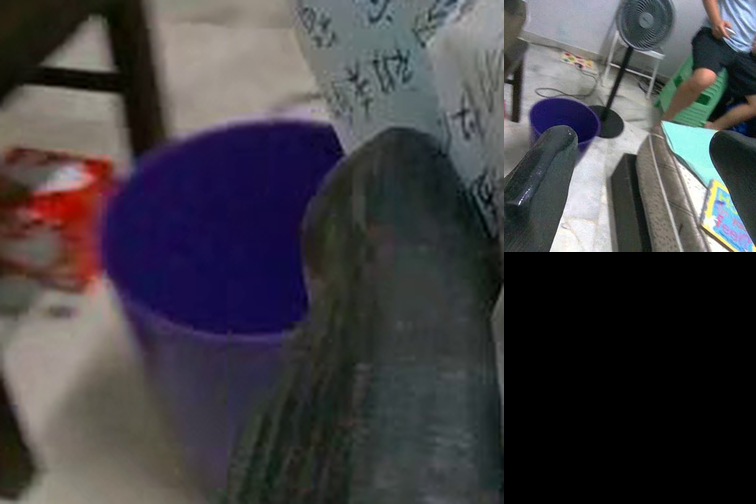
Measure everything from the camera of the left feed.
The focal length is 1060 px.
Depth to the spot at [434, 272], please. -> about 6.9 cm
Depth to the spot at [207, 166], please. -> about 94.2 cm
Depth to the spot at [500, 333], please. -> about 6.9 cm
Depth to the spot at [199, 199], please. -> about 95.3 cm
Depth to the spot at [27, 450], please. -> about 102.0 cm
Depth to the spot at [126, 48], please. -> about 107.9 cm
